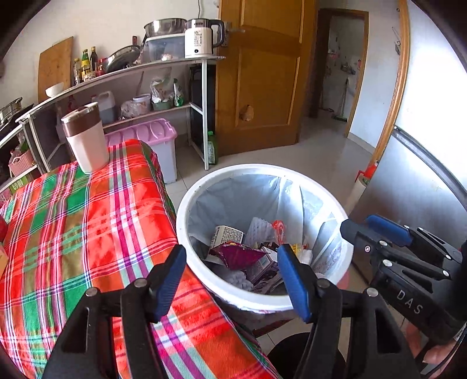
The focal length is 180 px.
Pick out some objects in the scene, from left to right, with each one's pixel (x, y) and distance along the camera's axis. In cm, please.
- pink lidded storage box: [159, 133]; 86.6 cm
- green bottle: [212, 148]; 111.2 cm
- white trash can: [231, 196]; 31.5 cm
- purple snack wrapper: [235, 256]; 21.2 cm

